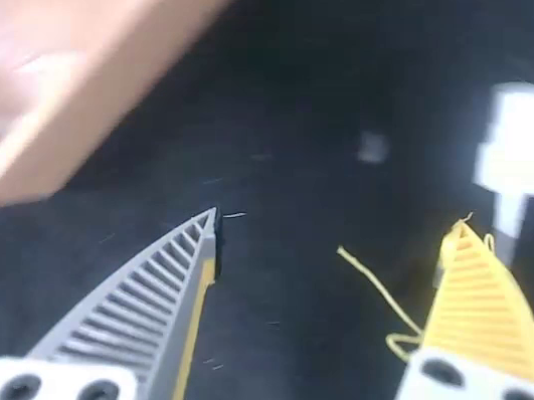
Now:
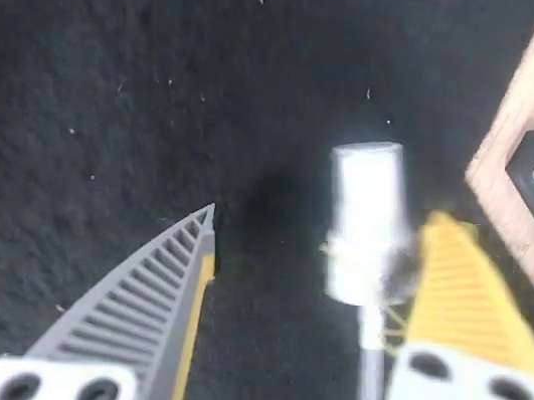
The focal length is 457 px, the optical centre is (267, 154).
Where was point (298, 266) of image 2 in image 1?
[449, 171]
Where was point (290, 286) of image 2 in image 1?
[439, 184]
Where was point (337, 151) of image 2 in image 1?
[499, 96]
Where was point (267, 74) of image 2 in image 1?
[460, 37]
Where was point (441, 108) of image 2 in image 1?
out of view
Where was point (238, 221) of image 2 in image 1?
[415, 129]
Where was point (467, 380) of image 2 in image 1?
on the gripper
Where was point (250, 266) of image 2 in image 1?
[415, 162]
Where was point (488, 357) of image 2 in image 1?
on the gripper
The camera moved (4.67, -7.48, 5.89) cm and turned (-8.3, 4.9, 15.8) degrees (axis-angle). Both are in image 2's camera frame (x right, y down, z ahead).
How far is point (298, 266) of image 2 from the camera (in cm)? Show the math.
In image 1: (449, 171)
Lens distortion: small
Corrected for the turn = (449, 171) rotated by (8.3, -4.9, -15.8) degrees = (396, 62)
Shift in y = 62 - 266 = -204 px
Pixels from centre = 62 - 154 = -92 px
Depth = (focal length * move down - pixels from centre * move ahead) / shift = (457 * (-7.48) - (-92) * 5.89) / (-204) = (-3418.36 - (-541.88)) / (-204) = -2876.48 / (-204) = 14.1 cm
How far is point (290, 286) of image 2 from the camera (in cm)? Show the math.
In image 1: (439, 184)
Lens distortion: small
Corrected for the turn = (439, 184) rotated by (8.3, -4.9, -15.8) degrees = (390, 77)
Shift in y = 77 - 286 = -209 px
Pixels from centre = 77 - 154 = -77 px
Depth = (focal length * move down - pixels from centre * move ahead) / shift = (457 * (-7.48) - (-77) * 5.89) / (-209) = (-3418.36 - (-453.53)) / (-209) = -2964.83 / (-209) = 14.2 cm
